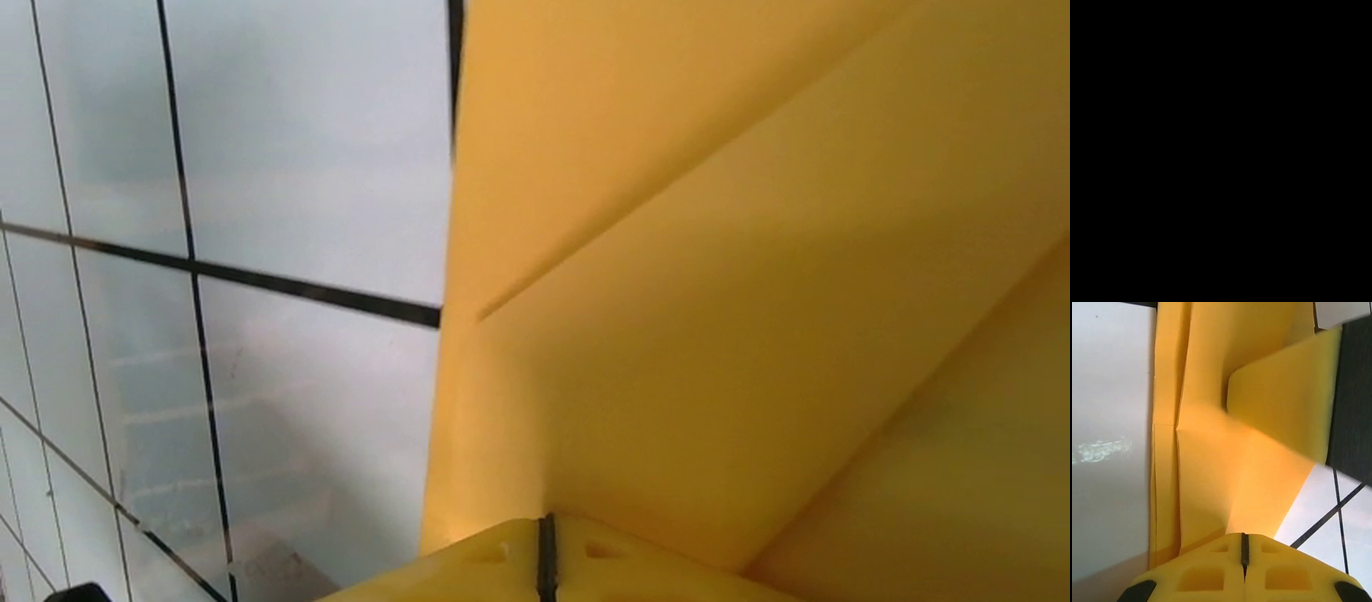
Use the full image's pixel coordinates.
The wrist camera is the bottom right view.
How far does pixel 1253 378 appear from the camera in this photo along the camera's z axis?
87mm

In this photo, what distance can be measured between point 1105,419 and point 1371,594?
21.8 cm

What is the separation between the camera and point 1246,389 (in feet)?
0.29

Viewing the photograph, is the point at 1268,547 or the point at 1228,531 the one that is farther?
the point at 1228,531

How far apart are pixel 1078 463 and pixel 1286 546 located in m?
0.06

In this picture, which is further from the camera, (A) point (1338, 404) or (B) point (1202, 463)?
(B) point (1202, 463)

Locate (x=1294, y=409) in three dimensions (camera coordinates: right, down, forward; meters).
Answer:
(0.020, -0.011, 0.077)

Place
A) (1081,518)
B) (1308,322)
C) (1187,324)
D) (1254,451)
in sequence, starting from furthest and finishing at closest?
1. (1308,322)
2. (1254,451)
3. (1187,324)
4. (1081,518)

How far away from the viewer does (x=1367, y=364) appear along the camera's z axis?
6.7 cm

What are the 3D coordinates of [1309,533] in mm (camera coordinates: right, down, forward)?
(44, 40, 142)

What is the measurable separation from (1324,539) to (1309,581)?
0.09m

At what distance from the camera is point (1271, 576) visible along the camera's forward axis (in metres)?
0.07

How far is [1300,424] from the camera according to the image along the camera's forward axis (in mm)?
76

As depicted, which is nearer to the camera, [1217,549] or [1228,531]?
[1217,549]

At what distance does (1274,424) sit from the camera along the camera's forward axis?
8.2 cm

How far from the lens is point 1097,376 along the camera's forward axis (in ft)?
0.23

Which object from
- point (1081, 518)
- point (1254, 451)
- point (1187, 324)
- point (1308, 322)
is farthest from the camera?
point (1308, 322)

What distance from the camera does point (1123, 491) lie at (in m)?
0.08

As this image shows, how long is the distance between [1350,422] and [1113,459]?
6.0cm

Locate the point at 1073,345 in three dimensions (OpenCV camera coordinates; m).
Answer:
(-0.034, -0.025, 0.068)

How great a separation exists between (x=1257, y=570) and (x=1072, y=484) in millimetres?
47

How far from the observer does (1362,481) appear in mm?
72

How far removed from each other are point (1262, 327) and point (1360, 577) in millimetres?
170
